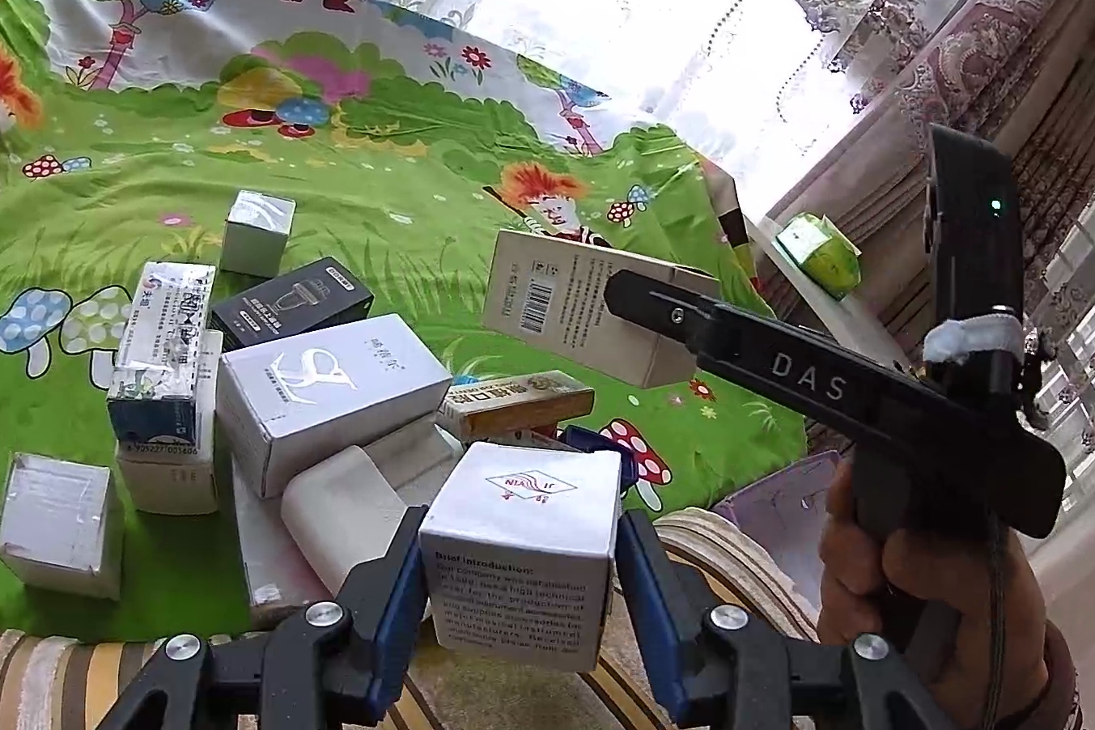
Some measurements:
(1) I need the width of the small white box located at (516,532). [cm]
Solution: I'd estimate 3.9 centimeters.
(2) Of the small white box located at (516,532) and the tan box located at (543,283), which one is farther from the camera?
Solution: The tan box is farther.
